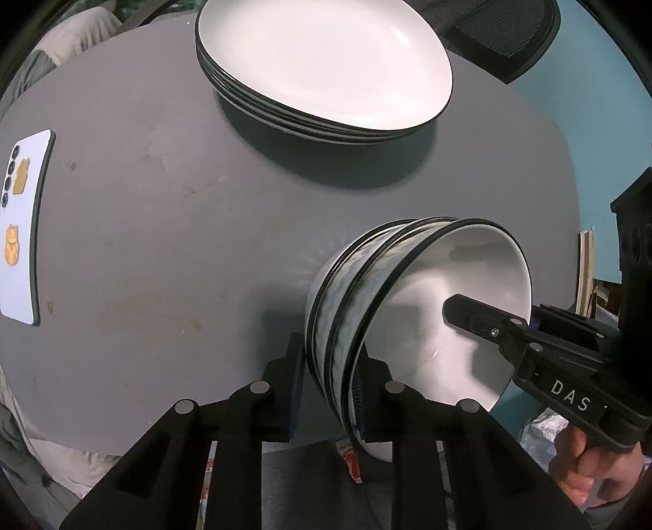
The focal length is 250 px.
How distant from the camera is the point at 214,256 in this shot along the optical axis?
0.141 meters

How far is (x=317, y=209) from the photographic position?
0.520 ft

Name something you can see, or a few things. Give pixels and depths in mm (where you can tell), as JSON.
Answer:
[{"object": "white phone", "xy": [24, 228]}, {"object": "black mesh chair", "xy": [501, 32]}, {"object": "grey table", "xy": [162, 244], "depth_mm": 129}]

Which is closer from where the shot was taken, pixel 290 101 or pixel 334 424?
pixel 290 101

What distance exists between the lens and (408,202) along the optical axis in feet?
0.591

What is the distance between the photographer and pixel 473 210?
0.675 feet

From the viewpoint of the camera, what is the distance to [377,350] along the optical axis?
149 mm

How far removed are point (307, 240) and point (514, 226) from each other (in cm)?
24.9

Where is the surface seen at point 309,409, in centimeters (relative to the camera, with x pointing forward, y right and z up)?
(16.8, -1.3, -10.9)

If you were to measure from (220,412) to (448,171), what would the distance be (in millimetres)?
231

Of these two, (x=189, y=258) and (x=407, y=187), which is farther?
(x=407, y=187)

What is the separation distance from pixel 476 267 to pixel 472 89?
0.764 feet

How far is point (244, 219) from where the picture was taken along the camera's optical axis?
5.69 inches

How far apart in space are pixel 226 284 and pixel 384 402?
11.3cm

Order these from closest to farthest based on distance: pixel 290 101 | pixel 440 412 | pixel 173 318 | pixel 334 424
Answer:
1. pixel 440 412
2. pixel 290 101
3. pixel 173 318
4. pixel 334 424

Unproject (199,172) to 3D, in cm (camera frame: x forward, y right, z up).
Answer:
(13.2, -7.8, 5.7)

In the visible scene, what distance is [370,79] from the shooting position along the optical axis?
143 millimetres

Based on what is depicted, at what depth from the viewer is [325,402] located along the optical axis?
0.171 meters
